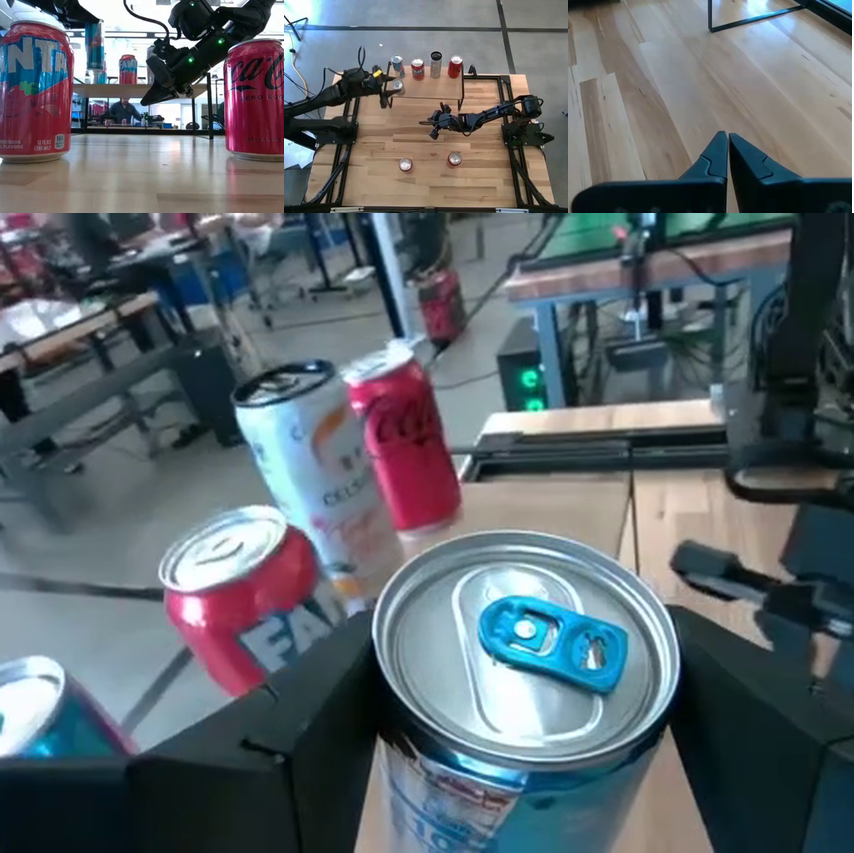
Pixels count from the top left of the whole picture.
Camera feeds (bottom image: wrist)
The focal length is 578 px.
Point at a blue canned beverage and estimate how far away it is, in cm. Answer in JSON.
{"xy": [522, 679], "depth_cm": 9.0}
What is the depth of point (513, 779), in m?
0.08
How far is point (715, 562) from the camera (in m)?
0.34
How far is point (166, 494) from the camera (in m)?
3.13
